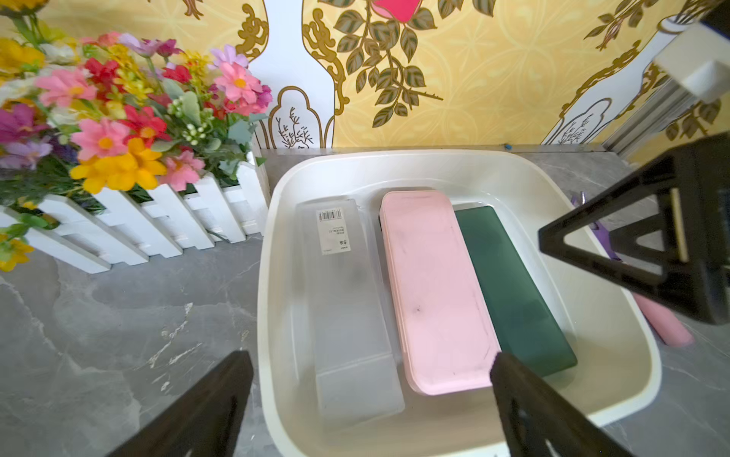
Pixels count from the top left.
Would the pink pencil case go between two walls 4cm apart? Reply YES or NO.

NO.

How far off is the pink pencil case from whoever took this picture (centimeters)?

23.2cm.

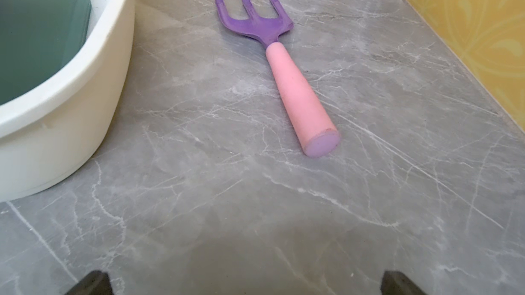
Would the pink handle go between two walls 4cm apart? Reply YES or NO.

YES.

How far off is the green case from whoever took this picture (centimeters)?

21.9cm.

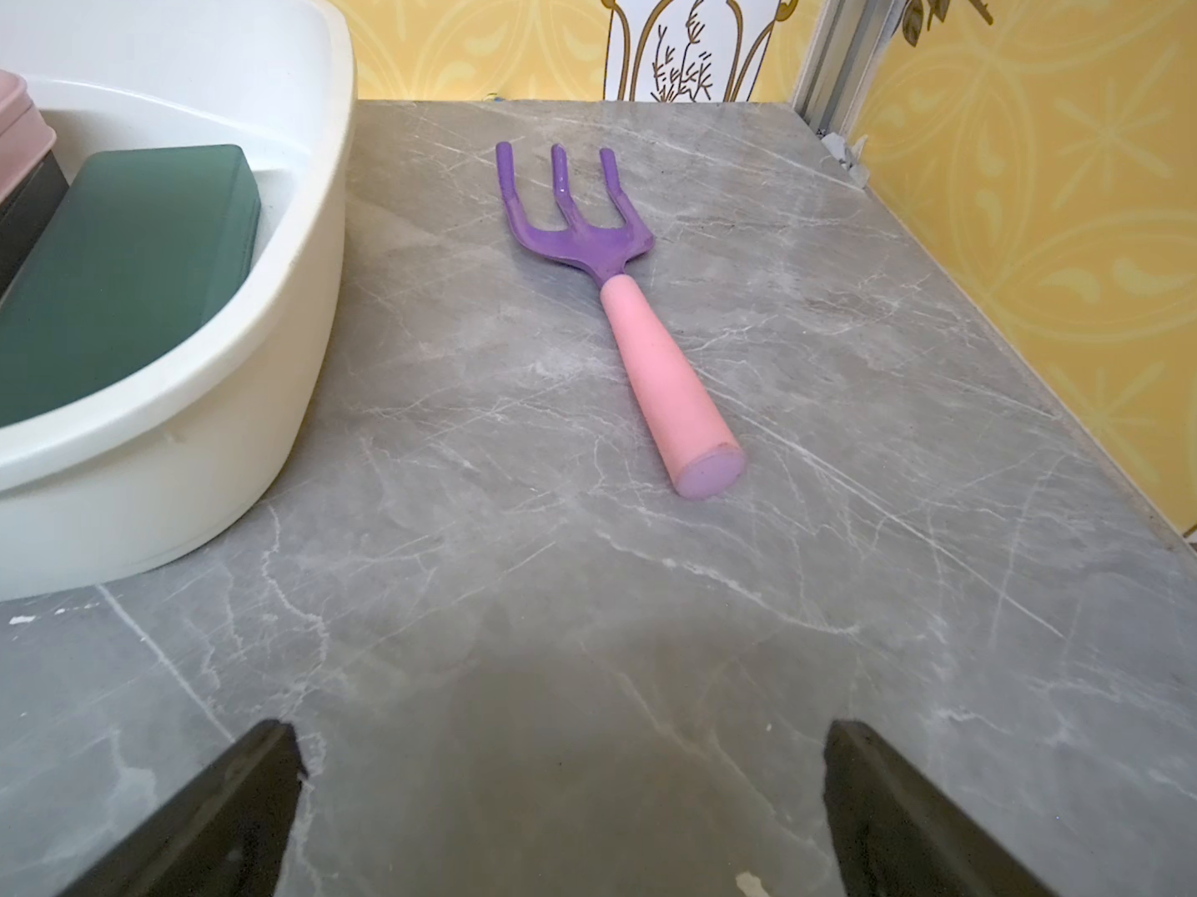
How far off is the pink handle from whoever took this picture (centimeters)?

19.1cm.

